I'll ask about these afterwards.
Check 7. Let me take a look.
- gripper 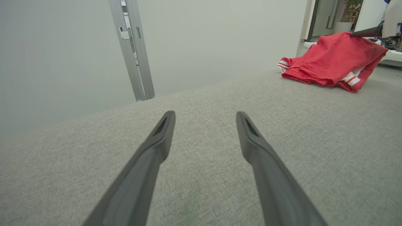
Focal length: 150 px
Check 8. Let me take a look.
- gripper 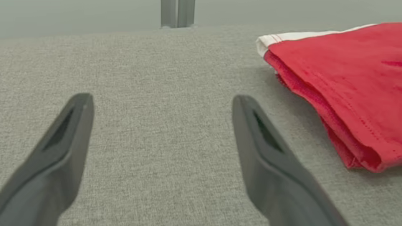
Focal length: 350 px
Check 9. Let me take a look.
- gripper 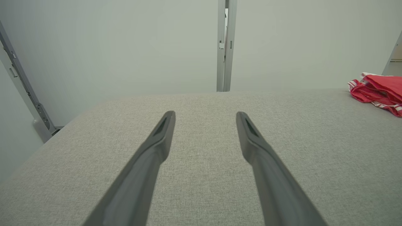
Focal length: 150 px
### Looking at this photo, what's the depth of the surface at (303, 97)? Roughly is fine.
0.46 meters

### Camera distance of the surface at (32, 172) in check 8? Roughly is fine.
0.07 meters

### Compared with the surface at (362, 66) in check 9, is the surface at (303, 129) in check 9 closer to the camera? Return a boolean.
True

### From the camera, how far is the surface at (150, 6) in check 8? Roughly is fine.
0.75 meters

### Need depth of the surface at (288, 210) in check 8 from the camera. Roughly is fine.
0.08 meters

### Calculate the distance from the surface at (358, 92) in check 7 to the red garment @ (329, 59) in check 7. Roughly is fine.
0.10 meters

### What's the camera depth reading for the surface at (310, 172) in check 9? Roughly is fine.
0.24 meters

